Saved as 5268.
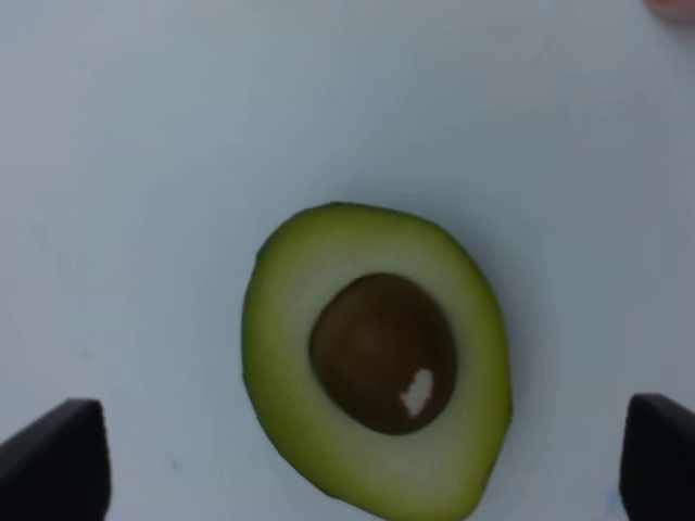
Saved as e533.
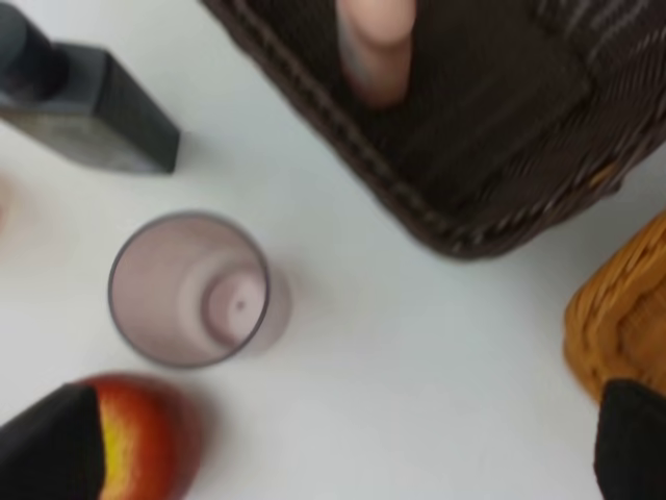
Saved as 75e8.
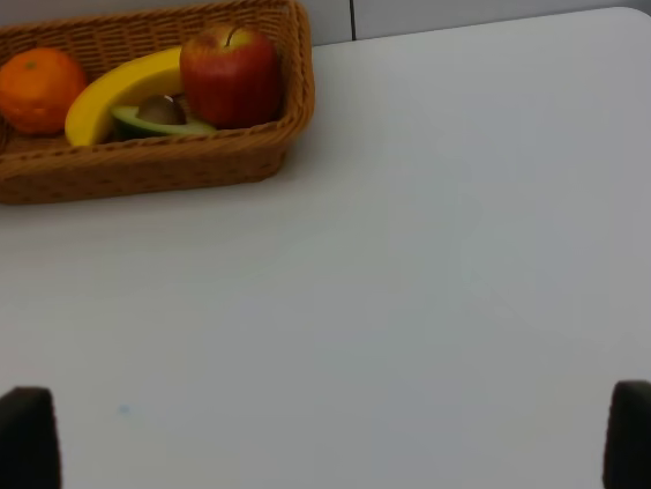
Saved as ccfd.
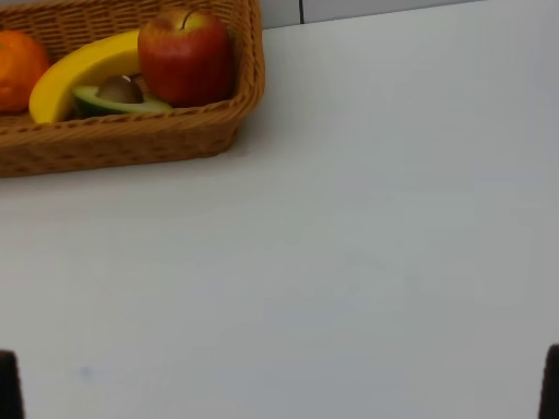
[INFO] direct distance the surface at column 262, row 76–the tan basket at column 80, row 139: 145 millimeters
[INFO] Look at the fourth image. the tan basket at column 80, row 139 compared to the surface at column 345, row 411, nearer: the surface at column 345, row 411
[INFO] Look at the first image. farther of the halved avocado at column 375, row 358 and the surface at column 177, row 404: the surface at column 177, row 404
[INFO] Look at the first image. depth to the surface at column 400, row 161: 188 millimeters
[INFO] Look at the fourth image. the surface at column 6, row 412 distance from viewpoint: 108 millimeters
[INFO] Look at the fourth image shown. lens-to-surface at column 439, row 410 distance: 385 millimeters
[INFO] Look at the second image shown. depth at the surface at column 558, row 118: 356 millimeters
